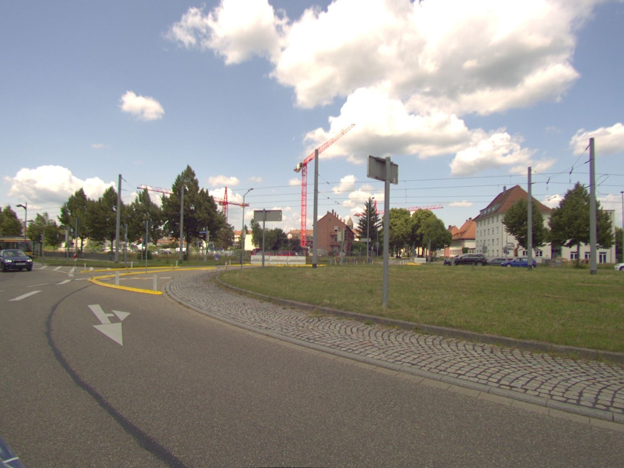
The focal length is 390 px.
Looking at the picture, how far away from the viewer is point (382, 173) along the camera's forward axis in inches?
341

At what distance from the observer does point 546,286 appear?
13.1m

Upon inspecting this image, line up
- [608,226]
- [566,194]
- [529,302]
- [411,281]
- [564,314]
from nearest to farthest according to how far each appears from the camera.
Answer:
[564,314]
[529,302]
[411,281]
[608,226]
[566,194]

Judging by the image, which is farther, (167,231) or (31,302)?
(167,231)

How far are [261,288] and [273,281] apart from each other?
2.58 metres

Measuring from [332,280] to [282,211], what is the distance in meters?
13.0

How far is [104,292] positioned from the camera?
1325cm

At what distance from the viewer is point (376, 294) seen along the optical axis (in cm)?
1064

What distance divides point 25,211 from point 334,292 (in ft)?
143

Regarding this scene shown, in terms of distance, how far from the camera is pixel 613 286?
44.0ft

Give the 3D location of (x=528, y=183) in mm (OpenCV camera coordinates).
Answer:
(18515, -4237, 34647)

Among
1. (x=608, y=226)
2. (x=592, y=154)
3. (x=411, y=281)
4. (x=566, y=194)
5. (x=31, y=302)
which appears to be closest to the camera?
(x=31, y=302)

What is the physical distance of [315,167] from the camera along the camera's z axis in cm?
2861

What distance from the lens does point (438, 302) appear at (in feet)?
30.4

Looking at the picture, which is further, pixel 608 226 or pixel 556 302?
pixel 608 226

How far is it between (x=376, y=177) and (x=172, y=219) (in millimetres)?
56432

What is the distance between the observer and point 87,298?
11223mm

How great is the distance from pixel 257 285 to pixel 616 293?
10.5 metres

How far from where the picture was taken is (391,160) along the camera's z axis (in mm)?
8538

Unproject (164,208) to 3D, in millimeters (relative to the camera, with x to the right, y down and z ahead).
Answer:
(-22975, -3944, 59196)

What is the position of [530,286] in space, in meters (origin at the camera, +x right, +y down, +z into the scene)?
(6.93, 1.62, 12.84)

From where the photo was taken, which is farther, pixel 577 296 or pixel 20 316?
pixel 577 296

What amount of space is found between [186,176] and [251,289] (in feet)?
179
